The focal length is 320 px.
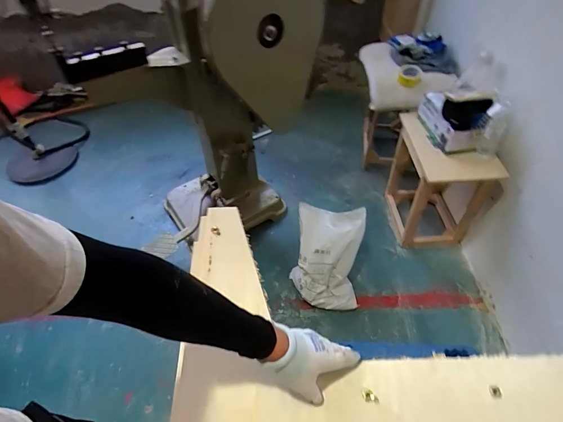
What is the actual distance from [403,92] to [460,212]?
2.081 feet

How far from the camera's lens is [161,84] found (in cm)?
115.6

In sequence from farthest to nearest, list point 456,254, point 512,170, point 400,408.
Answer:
point 456,254, point 512,170, point 400,408

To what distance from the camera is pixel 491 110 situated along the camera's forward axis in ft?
3.96

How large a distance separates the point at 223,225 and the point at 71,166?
2.12 meters

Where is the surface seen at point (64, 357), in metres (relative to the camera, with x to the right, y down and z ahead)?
(-0.910, 0.615, 1.346)

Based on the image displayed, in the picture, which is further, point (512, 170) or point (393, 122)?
point (393, 122)

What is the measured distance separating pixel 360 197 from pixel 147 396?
4.554ft

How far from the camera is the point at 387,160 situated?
6.096ft

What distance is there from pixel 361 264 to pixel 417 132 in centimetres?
63.4

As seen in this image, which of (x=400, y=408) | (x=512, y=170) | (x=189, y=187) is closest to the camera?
(x=400, y=408)

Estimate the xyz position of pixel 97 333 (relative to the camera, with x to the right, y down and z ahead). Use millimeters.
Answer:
(-799, 532, 1395)

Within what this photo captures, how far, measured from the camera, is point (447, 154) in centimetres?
130.4

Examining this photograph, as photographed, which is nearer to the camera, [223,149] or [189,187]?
[223,149]

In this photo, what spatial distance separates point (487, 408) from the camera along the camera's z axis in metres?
0.50

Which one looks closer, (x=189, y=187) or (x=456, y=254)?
(x=456, y=254)

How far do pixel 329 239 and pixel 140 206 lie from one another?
3.777 feet

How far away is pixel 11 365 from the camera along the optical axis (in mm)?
1319

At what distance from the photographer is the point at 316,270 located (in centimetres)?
139.4

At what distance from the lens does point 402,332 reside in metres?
1.34

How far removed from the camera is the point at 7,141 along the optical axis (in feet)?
7.36

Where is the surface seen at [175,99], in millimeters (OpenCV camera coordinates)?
(-406, -428, 1228)

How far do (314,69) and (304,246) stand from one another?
1550mm
